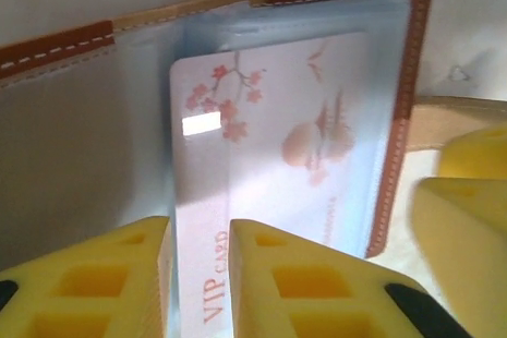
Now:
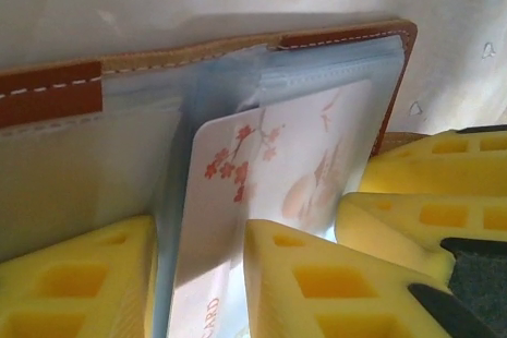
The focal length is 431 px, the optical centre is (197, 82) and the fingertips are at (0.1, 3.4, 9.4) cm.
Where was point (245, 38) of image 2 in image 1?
out of view
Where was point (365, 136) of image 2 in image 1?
[376, 92]
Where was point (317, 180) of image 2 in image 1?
[322, 131]
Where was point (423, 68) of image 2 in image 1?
[457, 29]
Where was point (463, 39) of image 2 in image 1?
out of view
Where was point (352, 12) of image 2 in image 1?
out of view
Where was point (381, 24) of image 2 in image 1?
out of view
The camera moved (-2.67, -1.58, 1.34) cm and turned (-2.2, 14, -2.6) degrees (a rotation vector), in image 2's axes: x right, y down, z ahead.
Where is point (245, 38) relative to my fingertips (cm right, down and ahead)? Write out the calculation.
In image 1: out of view, so can't triangulate
Depth ≈ 8.9 cm
Right of the camera = (x - centre x) · depth / focal length = (245 - 197) · 8.9 / 431 = 1.0 cm
Down from the camera = (y - centre y) · depth / focal length = (38 - 82) · 8.9 / 431 = -0.9 cm
From the fingertips = (right, down, depth) - fingertips = (1.0, -0.9, 8.9) - (0.1, 3.4, 9.4) = (0.9, -4.3, -0.5) cm
Between the fingers? no
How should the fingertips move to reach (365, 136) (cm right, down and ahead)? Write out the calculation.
In image 1: (376, 92)
Lens distortion: small
With the camera's turn undone = (376, 92) rotated by (2.2, -14, 2.6) degrees = (262, 81)
Shift in x = 262 - 365 = -103 px
Pixels from centre = 262 - 197 = 65 px
Depth = (focal length · move right - pixels from centre · move ahead) / shift = (431 · (-2.67) - 65 · 1.34) / (-103) = (-1150.77 - 87.1) / (-103) = -1237.87 / (-103) = 12.0 cm
Right of the camera = (x - centre x) · depth / focal length = (365 - 197) · 12.0 / 431 = 4.7 cm
Down from the camera = (y - centre y) · depth / focal length = (136 - 82) · 12.0 / 431 = 1.5 cm
From the fingertips = (right, down, depth) - fingertips = (4.7, 1.5, 12.0) - (0.1, 3.4, 9.4) = (4.6, -1.9, 2.6) cm
Between the fingers? no
